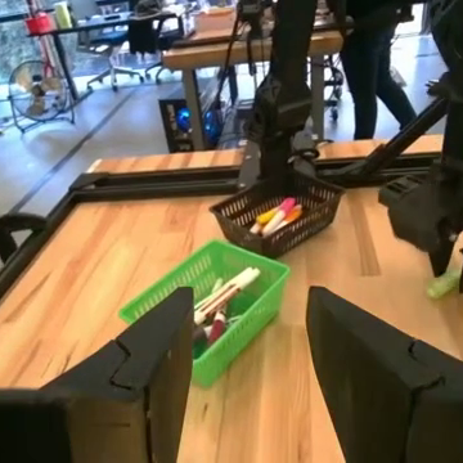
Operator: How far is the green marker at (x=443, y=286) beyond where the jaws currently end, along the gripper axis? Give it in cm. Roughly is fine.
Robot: 31 centimeters more.
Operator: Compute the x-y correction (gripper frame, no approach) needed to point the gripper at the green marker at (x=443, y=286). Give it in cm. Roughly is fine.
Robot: To line the gripper up with the green marker at (x=443, y=286) in its own frame, it should move 23 centimeters to the right and 15 centimeters down.
